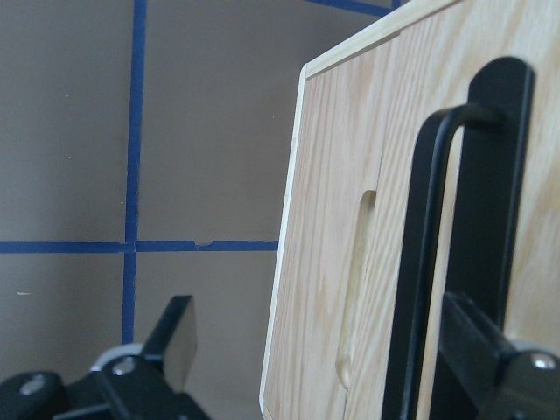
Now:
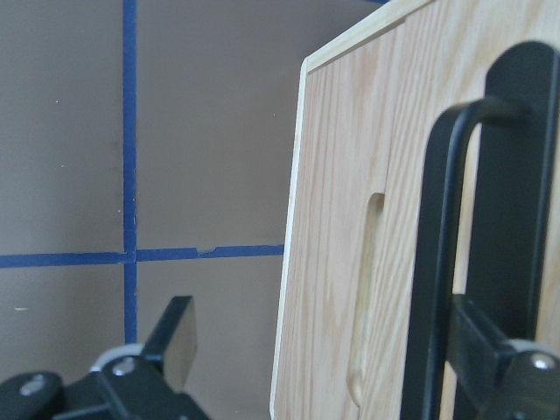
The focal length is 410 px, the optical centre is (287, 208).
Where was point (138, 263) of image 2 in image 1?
[138, 254]
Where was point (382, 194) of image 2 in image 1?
[374, 191]
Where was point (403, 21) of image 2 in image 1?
[398, 34]
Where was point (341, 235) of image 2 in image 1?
[334, 230]
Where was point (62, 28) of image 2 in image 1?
[75, 26]
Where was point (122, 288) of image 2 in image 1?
[121, 277]
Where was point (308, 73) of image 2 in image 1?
[307, 78]
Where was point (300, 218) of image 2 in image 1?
[295, 215]
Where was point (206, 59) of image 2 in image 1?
[211, 61]
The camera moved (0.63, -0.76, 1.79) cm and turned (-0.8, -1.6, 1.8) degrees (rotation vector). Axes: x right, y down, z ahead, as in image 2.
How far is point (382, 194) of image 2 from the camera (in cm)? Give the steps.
Match in image 1: (374, 191)
Lens distortion: small
Without the rotation = (374, 191) rotated by (0.8, 1.6, -1.8) degrees = (385, 182)
Disparity in y = 182 - 194 = -12 px
Pixels from centre = 182 - 208 = -26 px
Depth = (focal length · move down - pixels from centre · move ahead) / disparity = (410 · (-0.76) - (-26) · 1.79) / (-12) = (-311.6 - (-46.54)) / (-12) = -265.06 / (-12) = 22.1 cm
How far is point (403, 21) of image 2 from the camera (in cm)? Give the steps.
Match in image 1: (398, 34)
Lens distortion: small
Without the rotation = (398, 34) rotated by (0.8, 1.6, -1.8) degrees = (405, 22)
Disparity in x = 405 - 403 = 2 px, too small to triangulate
Depth by eye ≈ 21.6 cm
